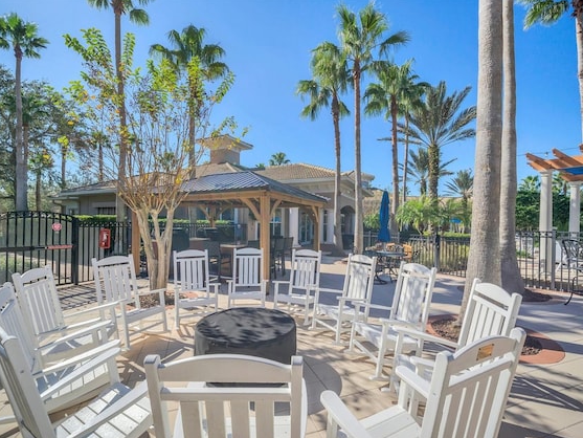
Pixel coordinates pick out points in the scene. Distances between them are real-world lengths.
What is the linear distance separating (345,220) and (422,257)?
8.88 meters

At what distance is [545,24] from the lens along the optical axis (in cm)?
1227

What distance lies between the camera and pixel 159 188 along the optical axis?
20.8ft

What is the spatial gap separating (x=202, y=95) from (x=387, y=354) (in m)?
5.74

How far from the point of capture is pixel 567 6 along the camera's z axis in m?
11.6

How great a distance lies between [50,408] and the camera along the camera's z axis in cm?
203

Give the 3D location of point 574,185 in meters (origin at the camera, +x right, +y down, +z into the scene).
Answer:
(10.58, -1.23, 11.42)

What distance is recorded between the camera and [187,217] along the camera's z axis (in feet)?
66.0

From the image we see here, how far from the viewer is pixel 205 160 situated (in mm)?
7047

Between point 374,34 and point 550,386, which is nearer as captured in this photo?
point 550,386

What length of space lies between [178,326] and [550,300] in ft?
26.7

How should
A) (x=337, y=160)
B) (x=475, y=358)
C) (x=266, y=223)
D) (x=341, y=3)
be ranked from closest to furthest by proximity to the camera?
(x=475, y=358), (x=266, y=223), (x=341, y=3), (x=337, y=160)

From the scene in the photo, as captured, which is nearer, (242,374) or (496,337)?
(242,374)

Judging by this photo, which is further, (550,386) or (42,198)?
(42,198)

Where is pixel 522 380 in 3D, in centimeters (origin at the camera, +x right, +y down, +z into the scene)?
(258, 181, 338)

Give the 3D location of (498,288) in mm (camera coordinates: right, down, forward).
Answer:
(1740, 587, 2538)

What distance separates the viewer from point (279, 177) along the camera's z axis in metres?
18.3

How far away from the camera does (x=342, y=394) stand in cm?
298

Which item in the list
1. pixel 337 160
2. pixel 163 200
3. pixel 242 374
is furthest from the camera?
pixel 337 160

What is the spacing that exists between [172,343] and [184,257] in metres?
1.70

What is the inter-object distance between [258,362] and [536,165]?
473 inches

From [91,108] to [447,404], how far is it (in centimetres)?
682

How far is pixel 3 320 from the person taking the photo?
1.95 meters
